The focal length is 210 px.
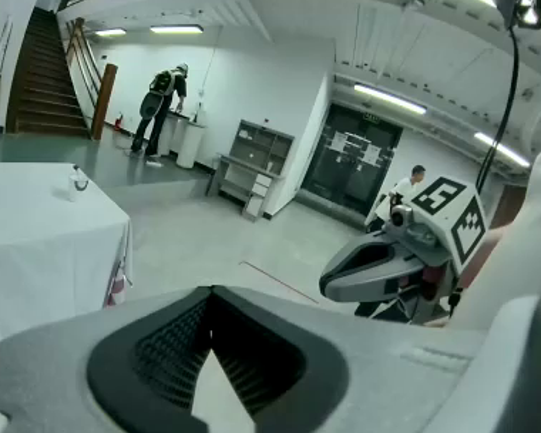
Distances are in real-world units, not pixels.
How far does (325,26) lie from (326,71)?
0.673m

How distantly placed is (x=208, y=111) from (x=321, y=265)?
293.2 centimetres

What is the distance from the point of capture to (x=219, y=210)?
2993mm

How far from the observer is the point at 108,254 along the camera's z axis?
0.674 m

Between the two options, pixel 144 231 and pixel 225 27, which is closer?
pixel 144 231

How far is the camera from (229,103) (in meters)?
3.153

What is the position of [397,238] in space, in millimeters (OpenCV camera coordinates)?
(149, 28, 250)

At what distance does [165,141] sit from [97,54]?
143.99 inches

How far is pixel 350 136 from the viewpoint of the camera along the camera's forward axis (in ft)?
16.778

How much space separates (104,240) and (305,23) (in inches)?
137.49

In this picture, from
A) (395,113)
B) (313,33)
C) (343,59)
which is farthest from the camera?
(395,113)

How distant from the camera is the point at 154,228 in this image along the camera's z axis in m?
1.919

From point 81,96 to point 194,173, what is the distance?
9.048 ft

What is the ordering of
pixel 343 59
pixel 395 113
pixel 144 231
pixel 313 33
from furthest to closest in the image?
pixel 395 113, pixel 343 59, pixel 313 33, pixel 144 231

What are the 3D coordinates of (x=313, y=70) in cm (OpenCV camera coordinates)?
(75.8, -214.9, 285.4)

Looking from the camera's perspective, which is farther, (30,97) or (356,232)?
(356,232)

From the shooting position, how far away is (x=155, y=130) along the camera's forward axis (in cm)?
289.2

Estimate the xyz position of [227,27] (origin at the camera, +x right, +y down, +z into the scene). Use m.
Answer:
(-0.581, -3.262, 2.829)

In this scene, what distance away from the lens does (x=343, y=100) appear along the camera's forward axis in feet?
14.643

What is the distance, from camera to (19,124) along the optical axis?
1432 millimetres

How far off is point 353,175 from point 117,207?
17.688ft

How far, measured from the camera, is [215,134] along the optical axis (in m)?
3.301

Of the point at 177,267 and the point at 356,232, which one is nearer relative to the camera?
the point at 177,267
